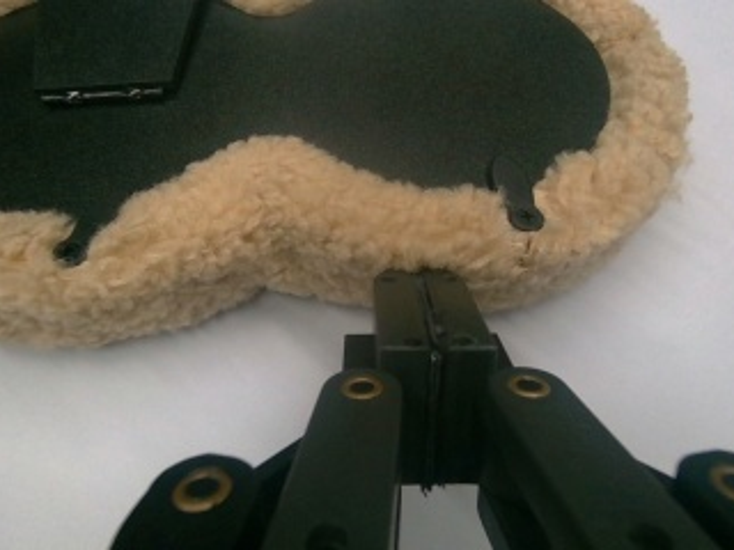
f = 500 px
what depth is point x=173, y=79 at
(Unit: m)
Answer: 0.117
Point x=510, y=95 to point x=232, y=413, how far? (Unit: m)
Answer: 0.097
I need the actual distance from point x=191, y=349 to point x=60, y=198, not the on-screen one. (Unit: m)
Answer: 0.042
